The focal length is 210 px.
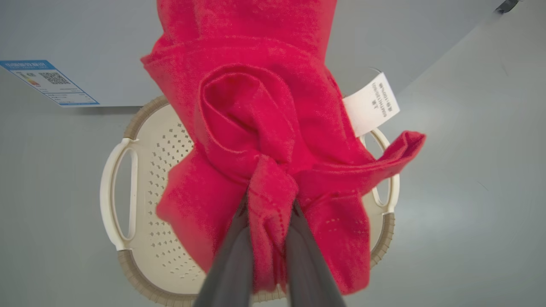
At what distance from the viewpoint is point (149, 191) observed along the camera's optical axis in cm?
25.6

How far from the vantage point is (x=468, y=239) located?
35.9 centimetres

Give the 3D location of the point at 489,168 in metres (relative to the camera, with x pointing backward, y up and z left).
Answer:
(-0.415, -0.041, -0.449)

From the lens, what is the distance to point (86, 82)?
0.27 metres

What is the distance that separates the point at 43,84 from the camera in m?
0.26

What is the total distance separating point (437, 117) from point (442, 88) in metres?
0.09

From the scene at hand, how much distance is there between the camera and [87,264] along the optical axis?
0.931ft

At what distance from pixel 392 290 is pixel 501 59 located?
0.68 meters

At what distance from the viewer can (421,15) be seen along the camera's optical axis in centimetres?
21.4

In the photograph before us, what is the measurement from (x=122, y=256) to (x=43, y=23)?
0.756 ft

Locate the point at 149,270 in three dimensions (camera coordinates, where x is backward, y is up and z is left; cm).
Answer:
(-20.5, -12.2, 12.3)

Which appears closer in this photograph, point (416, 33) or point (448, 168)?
point (416, 33)

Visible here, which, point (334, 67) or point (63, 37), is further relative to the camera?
point (334, 67)

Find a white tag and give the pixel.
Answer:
(372, 103)

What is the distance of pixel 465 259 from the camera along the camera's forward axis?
13.63 inches

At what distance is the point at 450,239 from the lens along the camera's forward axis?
355 mm

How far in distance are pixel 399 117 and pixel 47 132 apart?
64.9 centimetres

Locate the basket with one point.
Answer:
[140, 200]

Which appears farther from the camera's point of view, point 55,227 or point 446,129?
point 446,129
